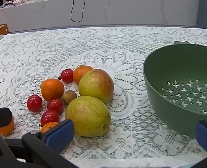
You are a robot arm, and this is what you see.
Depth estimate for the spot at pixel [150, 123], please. ~30.2 centimeters
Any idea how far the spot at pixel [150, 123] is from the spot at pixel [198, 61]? ~16.6 centimeters
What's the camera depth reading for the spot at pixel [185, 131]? ~23.9 centimeters
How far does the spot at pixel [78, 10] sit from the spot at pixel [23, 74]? ~147.5 centimeters
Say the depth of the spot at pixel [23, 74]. ~46.1 centimeters
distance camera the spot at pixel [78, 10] ~175.9 centimeters
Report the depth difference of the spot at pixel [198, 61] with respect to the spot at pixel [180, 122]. ~11.8 centimeters
